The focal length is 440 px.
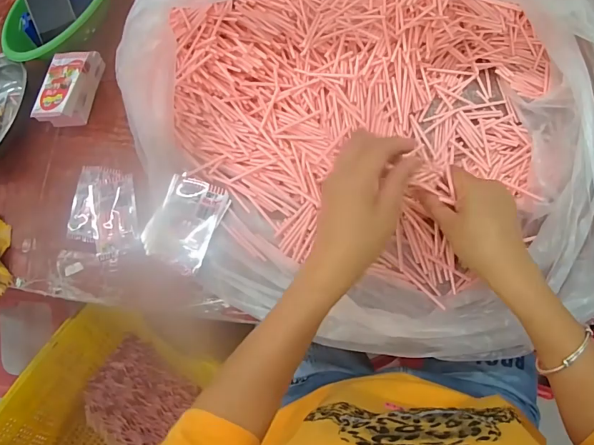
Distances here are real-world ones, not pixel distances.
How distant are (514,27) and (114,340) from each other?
39.90 inches

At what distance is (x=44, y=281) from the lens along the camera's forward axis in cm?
53.3

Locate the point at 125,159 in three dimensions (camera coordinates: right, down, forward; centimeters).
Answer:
(-23.0, -8.2, 54.9)

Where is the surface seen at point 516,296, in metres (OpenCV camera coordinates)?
(0.182, 0.064, 0.332)

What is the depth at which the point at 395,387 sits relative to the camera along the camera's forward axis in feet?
1.390

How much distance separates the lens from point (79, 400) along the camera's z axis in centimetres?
91.0

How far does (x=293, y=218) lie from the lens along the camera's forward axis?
0.482m

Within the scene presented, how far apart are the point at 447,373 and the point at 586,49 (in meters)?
0.458

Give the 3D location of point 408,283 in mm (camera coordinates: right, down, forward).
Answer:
(115, 64, 443)

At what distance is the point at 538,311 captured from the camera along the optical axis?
0.323 m

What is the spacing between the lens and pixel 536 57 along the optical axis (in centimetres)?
47.6

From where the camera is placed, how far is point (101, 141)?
0.565 metres

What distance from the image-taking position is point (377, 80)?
19.39 inches

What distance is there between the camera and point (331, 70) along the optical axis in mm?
499
